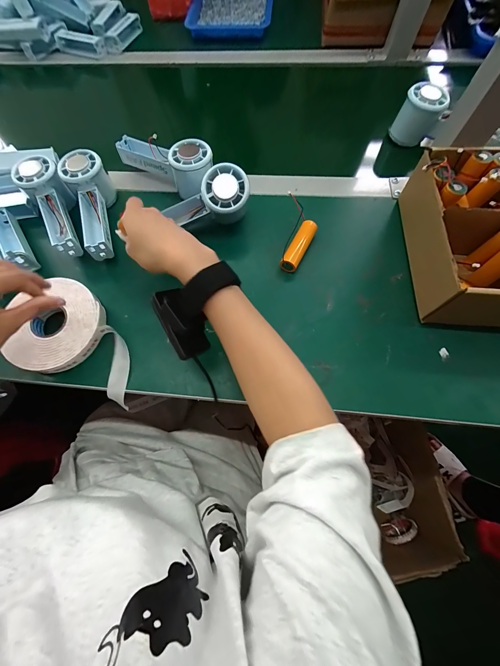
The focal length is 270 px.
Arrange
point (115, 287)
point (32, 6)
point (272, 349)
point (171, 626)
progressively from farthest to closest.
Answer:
point (32, 6)
point (115, 287)
point (272, 349)
point (171, 626)

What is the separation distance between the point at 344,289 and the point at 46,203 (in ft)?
1.376

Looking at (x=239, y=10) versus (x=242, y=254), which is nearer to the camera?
(x=242, y=254)

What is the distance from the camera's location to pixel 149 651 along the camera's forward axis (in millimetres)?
123

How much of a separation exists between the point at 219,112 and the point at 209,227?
2.651 feet

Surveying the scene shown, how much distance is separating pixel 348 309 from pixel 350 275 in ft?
0.159

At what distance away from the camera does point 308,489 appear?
18.0 cm

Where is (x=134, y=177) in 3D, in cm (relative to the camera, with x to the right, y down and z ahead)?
(-18.8, -25.0, 41.7)

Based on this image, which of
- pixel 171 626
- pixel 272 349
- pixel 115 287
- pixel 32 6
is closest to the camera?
pixel 171 626

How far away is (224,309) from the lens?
9.04 inches

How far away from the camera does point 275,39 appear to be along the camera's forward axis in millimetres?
562

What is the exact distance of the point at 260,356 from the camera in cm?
24.2

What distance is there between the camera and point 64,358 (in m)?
0.293

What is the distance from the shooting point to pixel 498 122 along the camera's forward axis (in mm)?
298

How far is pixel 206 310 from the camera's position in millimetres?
230

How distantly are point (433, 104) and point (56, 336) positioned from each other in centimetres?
58.6

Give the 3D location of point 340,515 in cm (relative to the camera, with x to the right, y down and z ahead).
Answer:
(5.3, 10.9, 16.8)

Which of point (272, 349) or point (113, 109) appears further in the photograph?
point (113, 109)

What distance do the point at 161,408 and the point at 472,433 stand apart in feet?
3.147

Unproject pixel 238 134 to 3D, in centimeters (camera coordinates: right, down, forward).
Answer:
(-5.1, -78.0, 104.9)

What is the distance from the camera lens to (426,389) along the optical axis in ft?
0.997

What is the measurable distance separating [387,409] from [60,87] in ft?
3.049

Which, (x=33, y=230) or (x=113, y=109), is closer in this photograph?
(x=33, y=230)
